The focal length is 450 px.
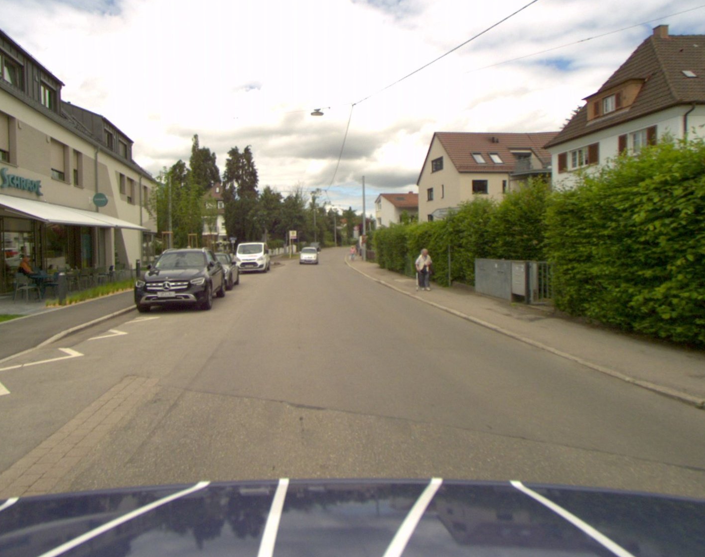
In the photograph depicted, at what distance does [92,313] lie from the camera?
35.9 ft

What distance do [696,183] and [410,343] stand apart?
476 centimetres

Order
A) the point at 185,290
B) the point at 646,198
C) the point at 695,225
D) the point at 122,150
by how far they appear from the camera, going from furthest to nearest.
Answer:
the point at 122,150, the point at 185,290, the point at 646,198, the point at 695,225

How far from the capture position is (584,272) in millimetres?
9732

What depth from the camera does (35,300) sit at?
43.0 ft

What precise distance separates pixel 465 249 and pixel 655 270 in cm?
799

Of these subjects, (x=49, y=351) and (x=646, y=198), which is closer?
(x=49, y=351)

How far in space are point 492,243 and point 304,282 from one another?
9.90 meters

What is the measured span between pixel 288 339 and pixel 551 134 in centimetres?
4894

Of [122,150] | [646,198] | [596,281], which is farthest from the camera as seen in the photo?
[122,150]

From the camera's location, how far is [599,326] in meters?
9.20

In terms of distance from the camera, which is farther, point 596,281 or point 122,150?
point 122,150

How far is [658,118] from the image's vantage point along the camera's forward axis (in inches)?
949

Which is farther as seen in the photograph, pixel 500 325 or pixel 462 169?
pixel 462 169

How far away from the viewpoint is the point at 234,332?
9.02 m

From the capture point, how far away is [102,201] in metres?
21.0

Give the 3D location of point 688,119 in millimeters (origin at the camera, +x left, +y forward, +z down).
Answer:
(-15172, 23213, -7445)

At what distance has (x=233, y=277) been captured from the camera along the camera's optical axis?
16.9 metres

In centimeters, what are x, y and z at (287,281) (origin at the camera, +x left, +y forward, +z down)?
(336, 2177, 12)

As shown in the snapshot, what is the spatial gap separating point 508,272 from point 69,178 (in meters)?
18.3

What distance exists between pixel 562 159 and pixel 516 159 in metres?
15.6

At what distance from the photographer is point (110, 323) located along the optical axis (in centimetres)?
974

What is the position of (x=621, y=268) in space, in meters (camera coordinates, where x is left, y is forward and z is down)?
(-4.54, 8.69, -0.21)
